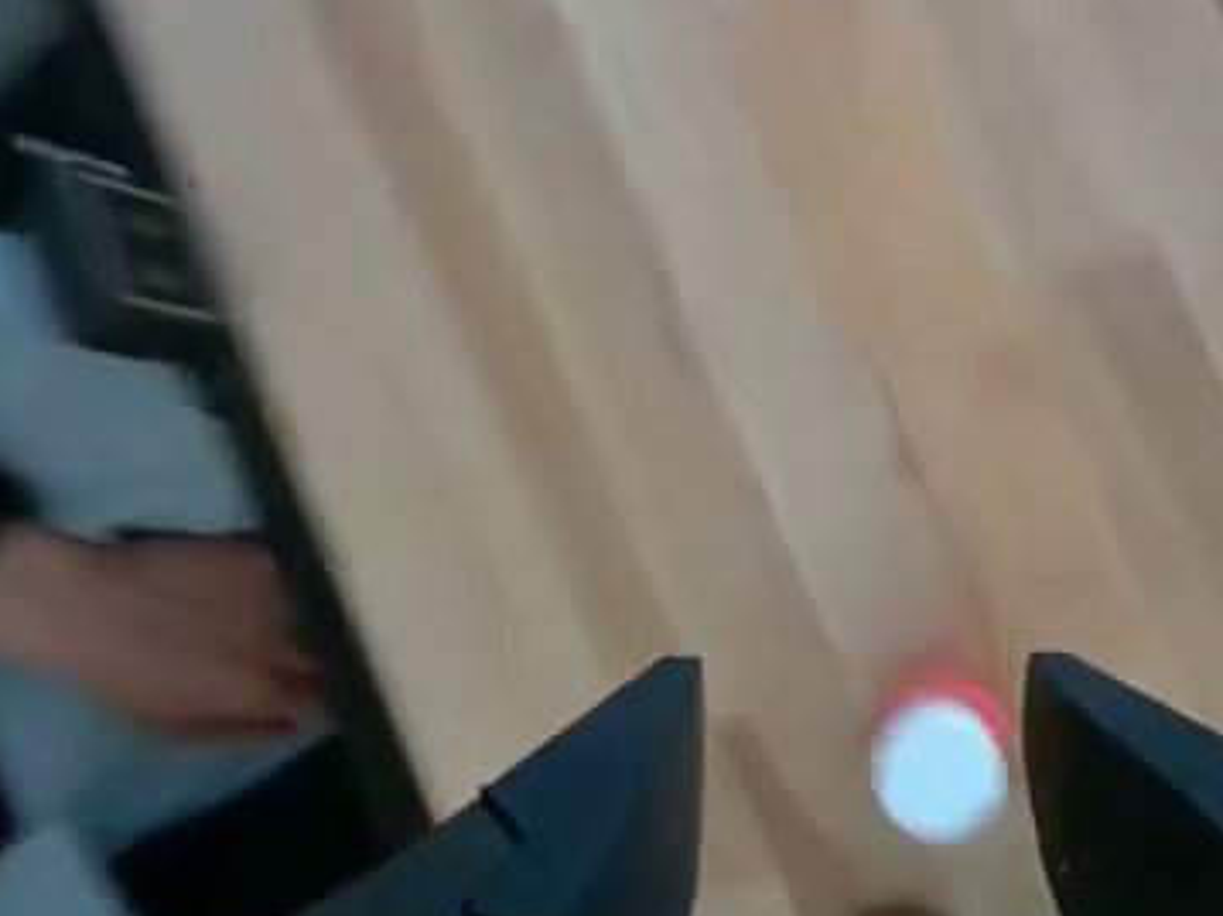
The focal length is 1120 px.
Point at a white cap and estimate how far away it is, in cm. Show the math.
Location: (937, 753)
Opposite edges: (941, 702), (941, 842)
Size in the image = 842 - 702 = 140 px
Actual size ≈ 3.0 cm
Distance = focal length × actual size / size in the image = 1120 × 3.0 / 140 = 24.0 cm
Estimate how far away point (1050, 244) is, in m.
0.328
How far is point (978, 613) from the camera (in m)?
0.331
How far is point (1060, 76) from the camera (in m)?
0.328
